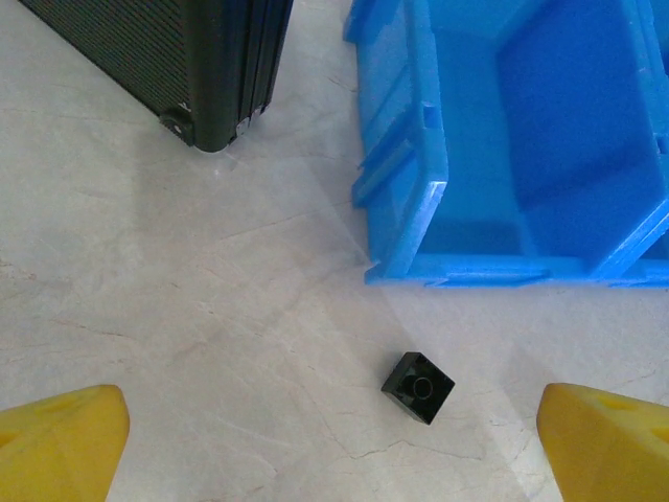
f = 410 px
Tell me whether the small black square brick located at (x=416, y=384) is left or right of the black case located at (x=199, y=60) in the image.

right

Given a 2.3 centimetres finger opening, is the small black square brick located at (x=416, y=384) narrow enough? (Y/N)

N

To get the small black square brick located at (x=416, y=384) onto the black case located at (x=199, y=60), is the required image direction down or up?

up

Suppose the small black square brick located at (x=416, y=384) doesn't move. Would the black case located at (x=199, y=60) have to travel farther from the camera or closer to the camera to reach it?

farther

